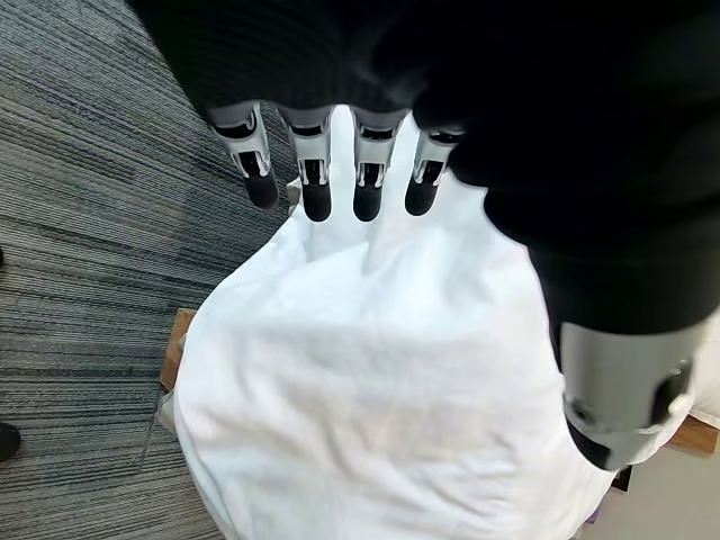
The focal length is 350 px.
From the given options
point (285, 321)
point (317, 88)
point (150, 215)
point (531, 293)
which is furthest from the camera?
point (150, 215)

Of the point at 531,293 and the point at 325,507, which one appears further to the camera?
the point at 325,507

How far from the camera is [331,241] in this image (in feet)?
1.070

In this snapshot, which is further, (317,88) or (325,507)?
(325,507)

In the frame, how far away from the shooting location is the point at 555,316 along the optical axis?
95mm

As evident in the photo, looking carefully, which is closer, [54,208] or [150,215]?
[54,208]

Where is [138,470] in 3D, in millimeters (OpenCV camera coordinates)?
(-396, 316, 606)

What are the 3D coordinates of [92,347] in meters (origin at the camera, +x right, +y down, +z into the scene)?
(-0.424, 0.090, 0.541)

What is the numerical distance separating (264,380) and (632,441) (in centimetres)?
26.2

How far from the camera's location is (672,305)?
2.96 inches

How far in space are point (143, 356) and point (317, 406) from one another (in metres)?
0.445

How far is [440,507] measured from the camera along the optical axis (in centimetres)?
30.3

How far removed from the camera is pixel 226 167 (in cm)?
65.9

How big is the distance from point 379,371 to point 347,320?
0.050m

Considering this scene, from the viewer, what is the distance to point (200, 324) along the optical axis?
34.3 centimetres

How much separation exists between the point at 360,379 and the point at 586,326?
22.1 cm

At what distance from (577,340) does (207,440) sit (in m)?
0.311

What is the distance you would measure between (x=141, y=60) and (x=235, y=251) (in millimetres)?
332

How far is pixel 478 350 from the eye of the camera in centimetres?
26.2

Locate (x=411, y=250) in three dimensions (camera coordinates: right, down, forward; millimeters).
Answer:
(35, -31, 281)

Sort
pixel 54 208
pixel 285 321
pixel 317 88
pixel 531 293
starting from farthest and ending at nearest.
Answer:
pixel 54 208
pixel 285 321
pixel 531 293
pixel 317 88

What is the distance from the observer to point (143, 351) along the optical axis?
1.941ft

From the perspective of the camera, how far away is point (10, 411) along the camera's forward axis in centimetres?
47.8
